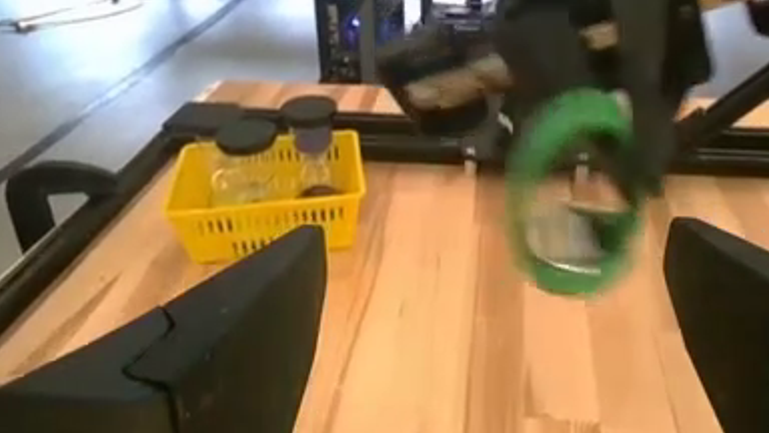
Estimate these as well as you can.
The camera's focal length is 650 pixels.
[request] Quick sanity check: is the yellow tray near (x=225, y=231) closer than 0.7 m to the end effector tips? Reply YES or NO.
[reply] YES.
